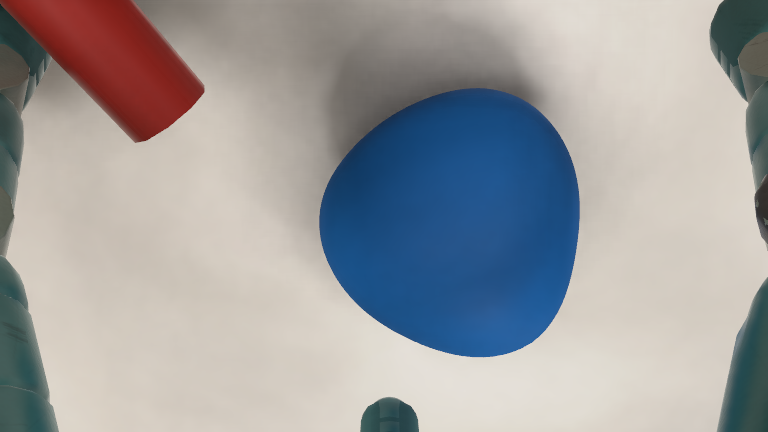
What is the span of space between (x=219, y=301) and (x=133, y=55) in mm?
146

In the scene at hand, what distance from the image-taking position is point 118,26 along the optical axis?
9.0 cm

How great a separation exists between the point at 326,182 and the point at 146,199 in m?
0.061

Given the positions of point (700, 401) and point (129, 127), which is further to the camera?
point (700, 401)

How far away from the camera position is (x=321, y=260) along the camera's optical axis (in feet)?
0.694

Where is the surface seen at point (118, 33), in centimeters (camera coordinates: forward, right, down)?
(9.0, -4.1, -2.8)

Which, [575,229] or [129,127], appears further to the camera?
[575,229]

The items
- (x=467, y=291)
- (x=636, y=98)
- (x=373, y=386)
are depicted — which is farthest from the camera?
(x=373, y=386)

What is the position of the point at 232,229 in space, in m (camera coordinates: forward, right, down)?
(0.203, -0.053, 0.005)

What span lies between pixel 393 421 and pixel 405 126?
3.50 inches

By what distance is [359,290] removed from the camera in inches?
5.61

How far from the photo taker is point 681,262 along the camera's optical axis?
0.214 meters

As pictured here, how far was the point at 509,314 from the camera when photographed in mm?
132

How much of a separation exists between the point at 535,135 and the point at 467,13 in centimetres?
4.6

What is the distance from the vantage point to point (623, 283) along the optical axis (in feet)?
0.723

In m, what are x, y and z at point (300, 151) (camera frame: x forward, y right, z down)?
(0.184, -0.027, -0.021)

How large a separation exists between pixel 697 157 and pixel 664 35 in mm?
46

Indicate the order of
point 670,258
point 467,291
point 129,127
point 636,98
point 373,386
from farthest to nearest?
1. point 373,386
2. point 670,258
3. point 636,98
4. point 467,291
5. point 129,127

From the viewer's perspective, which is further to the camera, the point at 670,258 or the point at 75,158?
the point at 670,258

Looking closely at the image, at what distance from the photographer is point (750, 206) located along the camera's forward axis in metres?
0.199

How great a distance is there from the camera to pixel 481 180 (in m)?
0.129

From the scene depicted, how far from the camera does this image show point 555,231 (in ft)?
0.435

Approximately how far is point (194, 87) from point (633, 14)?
12.3 cm
